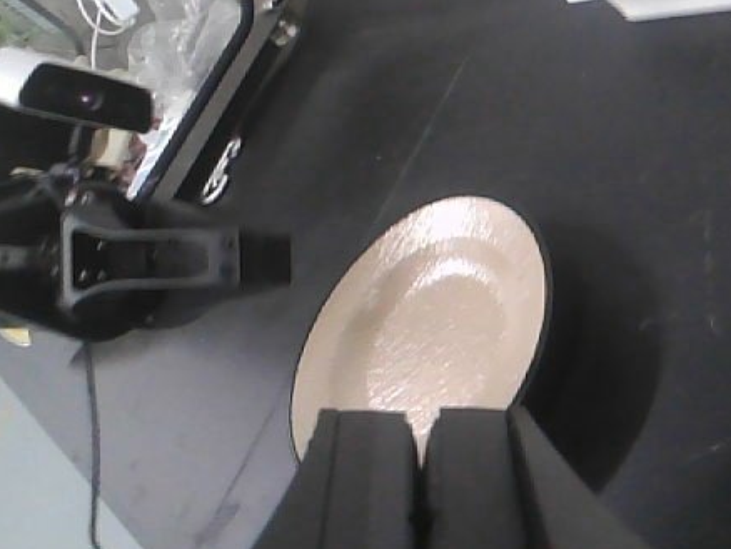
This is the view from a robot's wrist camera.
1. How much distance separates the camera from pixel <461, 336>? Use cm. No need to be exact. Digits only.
53
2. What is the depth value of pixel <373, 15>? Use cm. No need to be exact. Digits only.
96
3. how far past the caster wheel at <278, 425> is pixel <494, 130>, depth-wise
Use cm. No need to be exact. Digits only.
No caster wheel visible
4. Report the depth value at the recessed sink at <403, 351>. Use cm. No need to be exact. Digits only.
No recessed sink visible
